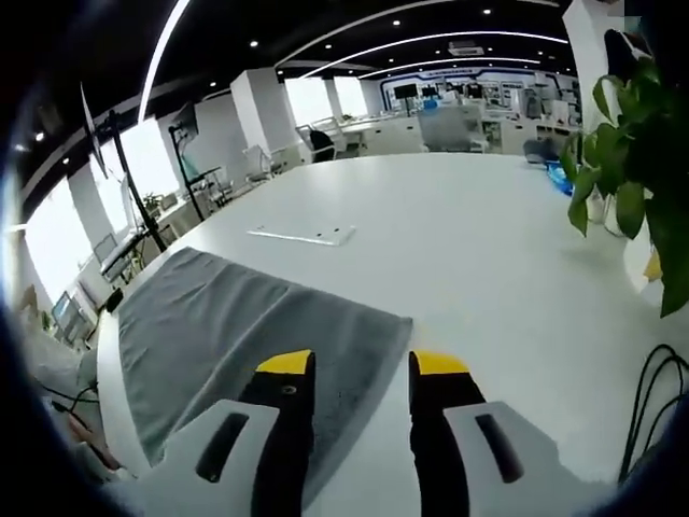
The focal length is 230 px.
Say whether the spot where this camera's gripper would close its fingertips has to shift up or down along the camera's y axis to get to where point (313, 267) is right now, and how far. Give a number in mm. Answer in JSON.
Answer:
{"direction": "up", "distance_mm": 31}

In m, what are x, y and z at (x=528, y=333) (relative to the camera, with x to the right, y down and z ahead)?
(0.163, 0.078, 0.160)

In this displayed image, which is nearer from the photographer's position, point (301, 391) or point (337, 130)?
point (301, 391)

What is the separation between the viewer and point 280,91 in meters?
3.72

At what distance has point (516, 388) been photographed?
0.411 ft

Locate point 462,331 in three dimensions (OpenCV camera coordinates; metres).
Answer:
(0.100, 0.075, 0.189)

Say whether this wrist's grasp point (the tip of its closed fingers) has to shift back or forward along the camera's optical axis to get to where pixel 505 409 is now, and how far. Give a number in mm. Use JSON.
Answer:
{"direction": "back", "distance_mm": 78}

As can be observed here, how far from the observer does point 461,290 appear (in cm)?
23.0

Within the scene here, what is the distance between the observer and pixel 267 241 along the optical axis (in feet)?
1.46

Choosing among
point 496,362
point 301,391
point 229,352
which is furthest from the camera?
point 229,352

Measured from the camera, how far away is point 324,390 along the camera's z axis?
172mm

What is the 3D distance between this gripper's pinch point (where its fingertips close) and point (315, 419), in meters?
0.10

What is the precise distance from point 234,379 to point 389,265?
0.23 m

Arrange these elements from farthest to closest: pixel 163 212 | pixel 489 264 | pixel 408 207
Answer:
pixel 163 212 → pixel 408 207 → pixel 489 264

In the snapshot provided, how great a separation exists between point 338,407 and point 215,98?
5.85m

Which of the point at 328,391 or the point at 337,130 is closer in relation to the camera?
the point at 328,391

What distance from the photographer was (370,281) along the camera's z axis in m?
0.28

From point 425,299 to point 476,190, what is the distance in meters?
0.32

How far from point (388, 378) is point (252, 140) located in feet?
16.17

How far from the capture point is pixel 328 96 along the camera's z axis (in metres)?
5.19

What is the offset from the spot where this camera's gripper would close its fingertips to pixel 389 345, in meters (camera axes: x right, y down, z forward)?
(0.019, 0.032, 0.071)

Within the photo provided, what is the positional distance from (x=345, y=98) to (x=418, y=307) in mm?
6781

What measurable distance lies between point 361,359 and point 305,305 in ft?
0.35

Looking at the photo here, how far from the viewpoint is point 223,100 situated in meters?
3.68

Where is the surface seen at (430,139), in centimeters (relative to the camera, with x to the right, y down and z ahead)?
(71.1, -107.8, 192.8)

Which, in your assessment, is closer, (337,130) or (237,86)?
(337,130)

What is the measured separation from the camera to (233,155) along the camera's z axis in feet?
13.78
